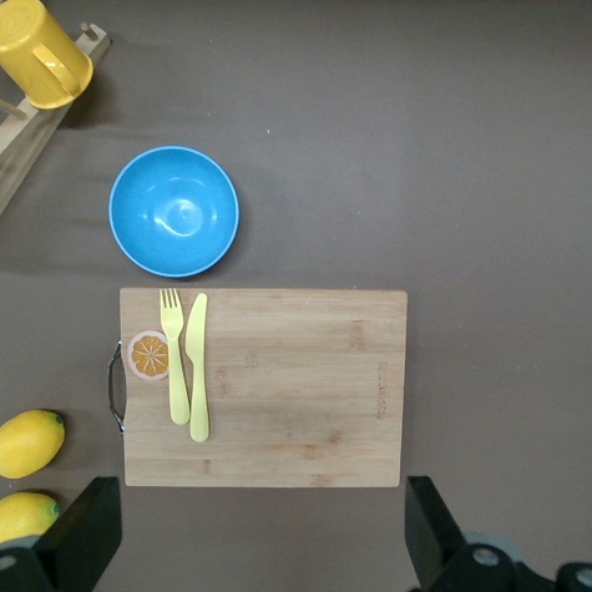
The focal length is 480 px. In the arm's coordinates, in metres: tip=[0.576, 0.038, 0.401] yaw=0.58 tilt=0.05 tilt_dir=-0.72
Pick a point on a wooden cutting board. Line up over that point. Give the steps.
Wooden cutting board: at (305, 373)
Spot straight below the gripper: (280, 311)
Error right in the image ≈ 0.027 m
Error up in the image ≈ -0.073 m
Image right, in the arm's axes = (cos(yaw), sin(yaw)) = (cos(0.58), sin(0.58)) = (0.836, 0.548)
Image up, in the arm's axes = (-sin(yaw), cos(yaw)) = (-0.548, 0.836)
Move = error right × image right + error up × image up = 0.027 × (0.836, 0.548) + (-0.073) × (-0.548, 0.836) = (0.063, -0.046) m
New position = tip + move = (0.576, 0.038) + (0.063, -0.046) = (0.639, -0.008) m
Length of the move = √(0.063² + (-0.046)²) = 0.078 m
Already lined up (within 0.02 m)? 0.078 ≥ 0.02, so no
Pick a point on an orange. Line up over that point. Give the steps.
Orange: at (147, 352)
Spot straight below the gripper: (280, 311)
Error right in the image ≈ -0.154 m
Error up in the image ≈ -0.043 m
Image right, in the arm's axes = (cos(yaw), sin(yaw)) = (cos(0.58), sin(0.58)) = (0.836, 0.548)
Image up, in the arm's axes = (-sin(yaw), cos(yaw)) = (-0.548, 0.836)
Move = error right × image right + error up × image up = -0.154 × (0.836, 0.548) + (-0.043) × (-0.548, 0.836) = (-0.105, -0.120) m
New position = tip + move = (0.576, 0.038) + (-0.105, -0.120) = (0.471, -0.082) m
Length of the move = √((-0.105)² + (-0.120)²) = 0.159 m
Already lined up (within 0.02 m)? 0.159 ≥ 0.02, so no
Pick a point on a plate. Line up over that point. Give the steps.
Plate: at (172, 212)
Spot straight below the gripper: (280, 311)
Error right in the image ≈ -0.119 m
Error up in the image ≈ 0.115 m
Image right, in the arm's axes = (cos(yaw), sin(yaw)) = (cos(0.58), sin(0.58)) = (0.836, 0.548)
Image up, in the arm's axes = (-sin(yaw), cos(yaw)) = (-0.548, 0.836)
Move = error right × image right + error up × image up = -0.119 × (0.836, 0.548) + 0.115 × (-0.548, 0.836) = (-0.163, 0.031) m
New position = tip + move = (0.576, 0.038) + (-0.163, 0.031) = (0.413, 0.069) m
Length of the move = √((-0.163)² + 0.031²) = 0.166 m
Already lined up (within 0.02 m)? 0.166 ≥ 0.02, so no
